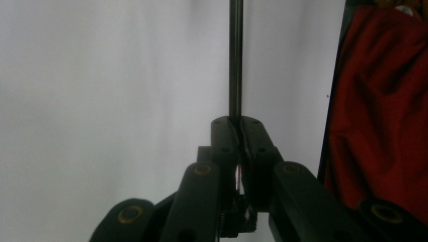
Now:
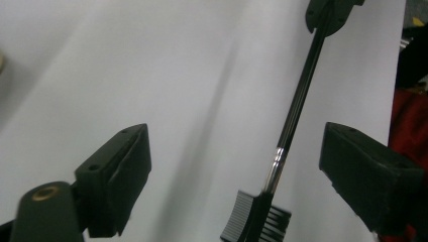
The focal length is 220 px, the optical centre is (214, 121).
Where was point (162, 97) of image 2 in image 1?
[115, 71]
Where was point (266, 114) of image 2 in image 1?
[220, 69]
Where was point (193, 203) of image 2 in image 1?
[166, 161]
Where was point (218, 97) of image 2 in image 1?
[170, 60]
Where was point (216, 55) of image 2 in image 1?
[160, 15]
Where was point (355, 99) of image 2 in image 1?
[304, 36]
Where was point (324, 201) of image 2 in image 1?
[277, 137]
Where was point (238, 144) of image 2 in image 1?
[197, 103]
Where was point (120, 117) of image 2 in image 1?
[81, 100]
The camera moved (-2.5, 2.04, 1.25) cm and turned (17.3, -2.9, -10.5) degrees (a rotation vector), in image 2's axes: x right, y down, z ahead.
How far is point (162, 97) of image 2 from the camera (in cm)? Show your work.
Match in image 1: (115, 71)
Lens distortion: small
Corrected for the turn = (115, 71) rotated by (-17.3, 2.9, 10.5) degrees = (135, 123)
Parallax in x = 135 - 162 = -27 px
Pixels from centre = 135 - 214 = -79 px
Depth = (focal length * move right - pixels from centre * move ahead) / parallax = (220 * (-2.5) - (-79) * 1.25) / (-27) = (-550 - (-98.75)) / (-27) = -451.25 / (-27) = 16.7 cm
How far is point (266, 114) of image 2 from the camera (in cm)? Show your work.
Match in image 1: (220, 69)
Lens distortion: small
Corrected for the turn = (220, 69) rotated by (-17.3, 2.9, 10.5) degrees = (234, 139)
Parallax in x = 234 - 266 = -32 px
Pixels from centre = 234 - 214 = 20 px
Depth = (focal length * move right - pixels from centre * move ahead) / parallax = (220 * (-2.5) - 20 * 1.25) / (-32) = (-550 - 25) / (-32) = -575 / (-32) = 18.0 cm
